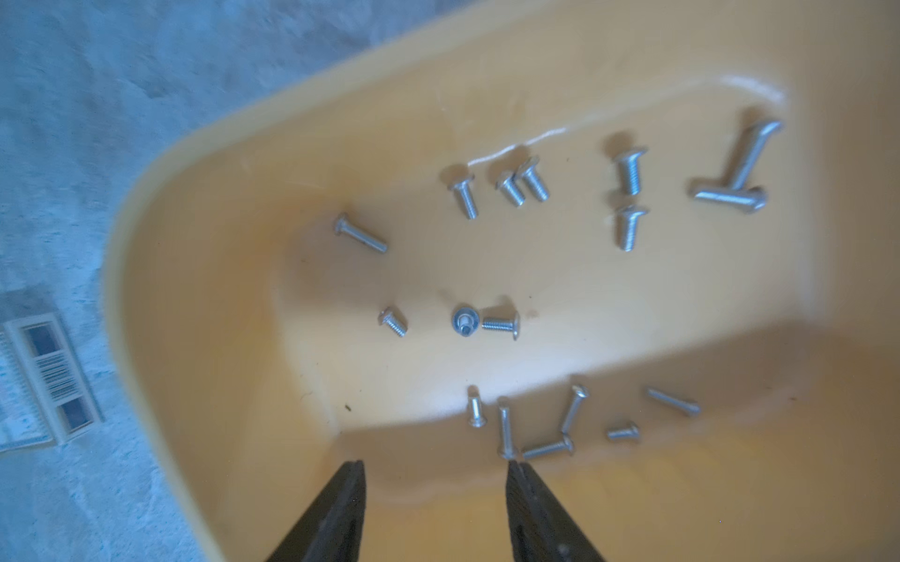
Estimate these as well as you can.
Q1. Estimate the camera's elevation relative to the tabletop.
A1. 13.7 centimeters

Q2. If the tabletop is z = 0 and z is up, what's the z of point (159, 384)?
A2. 5.9 centimeters

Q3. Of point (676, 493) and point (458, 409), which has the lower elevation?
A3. point (458, 409)

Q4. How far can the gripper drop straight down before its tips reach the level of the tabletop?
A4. 5.4 centimeters

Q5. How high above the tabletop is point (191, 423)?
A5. 5.5 centimeters

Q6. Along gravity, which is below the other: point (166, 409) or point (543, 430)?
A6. point (543, 430)

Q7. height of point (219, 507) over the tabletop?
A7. 5.7 centimeters

